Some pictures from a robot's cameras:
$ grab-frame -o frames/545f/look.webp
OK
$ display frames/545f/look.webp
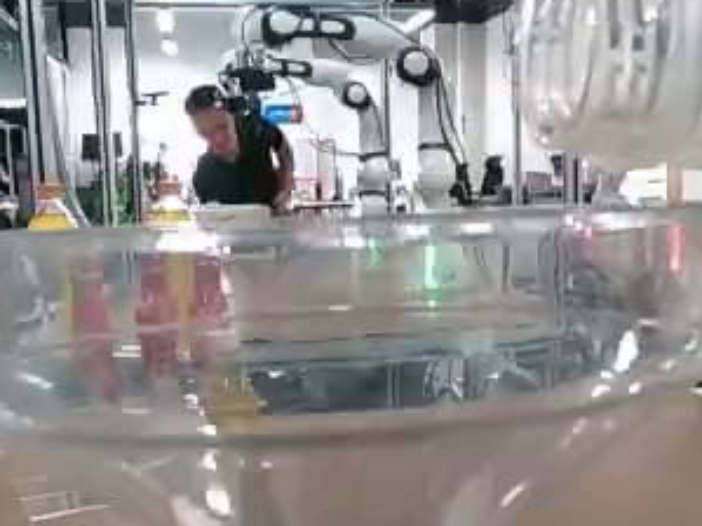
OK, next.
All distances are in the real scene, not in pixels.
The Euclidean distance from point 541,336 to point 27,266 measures 6 centimetres.
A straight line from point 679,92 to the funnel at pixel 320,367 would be 11 centimetres long.
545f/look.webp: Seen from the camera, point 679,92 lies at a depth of 18 centimetres.
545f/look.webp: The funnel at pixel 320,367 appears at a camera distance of 10 centimetres.
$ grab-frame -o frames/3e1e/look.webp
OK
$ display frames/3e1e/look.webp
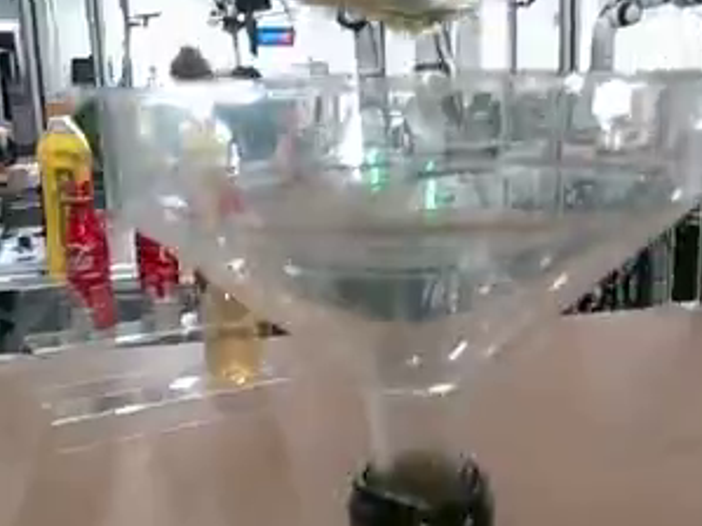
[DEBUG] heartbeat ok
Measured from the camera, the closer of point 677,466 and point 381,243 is point 381,243.
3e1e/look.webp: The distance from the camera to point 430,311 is 15 centimetres.
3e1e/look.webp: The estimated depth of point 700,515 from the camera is 77 centimetres.
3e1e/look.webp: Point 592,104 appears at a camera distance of 14 centimetres.
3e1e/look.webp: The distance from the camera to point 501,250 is 15 centimetres.
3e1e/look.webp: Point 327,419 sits 105 centimetres from the camera.
